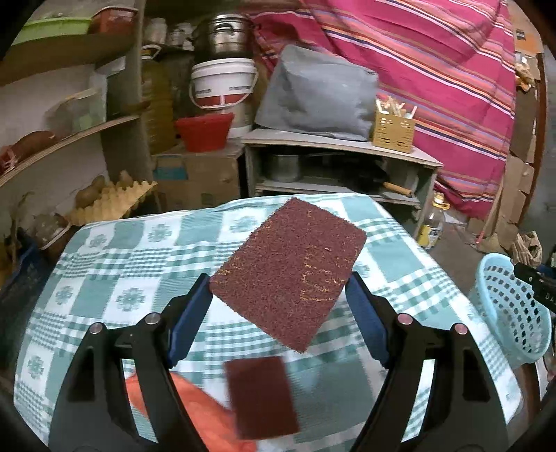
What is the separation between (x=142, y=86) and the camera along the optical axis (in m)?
0.516

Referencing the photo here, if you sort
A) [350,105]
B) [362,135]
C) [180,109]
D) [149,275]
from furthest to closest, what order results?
[180,109]
[362,135]
[350,105]
[149,275]

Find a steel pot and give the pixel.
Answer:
(222, 35)

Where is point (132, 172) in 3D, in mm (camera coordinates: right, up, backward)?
(-552, 187, -669)

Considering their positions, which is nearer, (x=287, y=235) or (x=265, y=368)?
(x=287, y=235)

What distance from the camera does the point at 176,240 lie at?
1.118 ft

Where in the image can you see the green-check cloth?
[115, 264]

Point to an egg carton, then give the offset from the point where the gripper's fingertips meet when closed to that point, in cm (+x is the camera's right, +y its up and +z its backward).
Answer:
(111, 202), offset (-55.2, 9.8, -42.5)

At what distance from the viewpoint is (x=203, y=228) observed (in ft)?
1.192

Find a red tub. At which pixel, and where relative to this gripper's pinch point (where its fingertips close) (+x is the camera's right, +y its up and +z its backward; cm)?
(203, 132), offset (-25.5, 34.0, -53.5)

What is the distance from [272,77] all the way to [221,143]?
364 mm

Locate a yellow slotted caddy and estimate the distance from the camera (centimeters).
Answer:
(393, 130), 63.8 centimeters

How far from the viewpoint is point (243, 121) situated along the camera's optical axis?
2.856 ft

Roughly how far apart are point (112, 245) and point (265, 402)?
36.5 centimetres

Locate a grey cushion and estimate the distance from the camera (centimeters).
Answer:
(320, 101), 68.6 centimeters

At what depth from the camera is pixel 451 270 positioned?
0.873 m

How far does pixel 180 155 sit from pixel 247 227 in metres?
0.463

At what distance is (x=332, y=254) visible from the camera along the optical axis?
0.116 metres

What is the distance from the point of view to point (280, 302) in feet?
0.322

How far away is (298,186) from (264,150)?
200 mm

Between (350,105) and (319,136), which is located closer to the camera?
(350,105)

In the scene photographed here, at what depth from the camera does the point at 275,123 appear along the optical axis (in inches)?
33.64

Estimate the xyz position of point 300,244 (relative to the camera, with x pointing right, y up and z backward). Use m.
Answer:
(0.013, -0.013, -0.120)
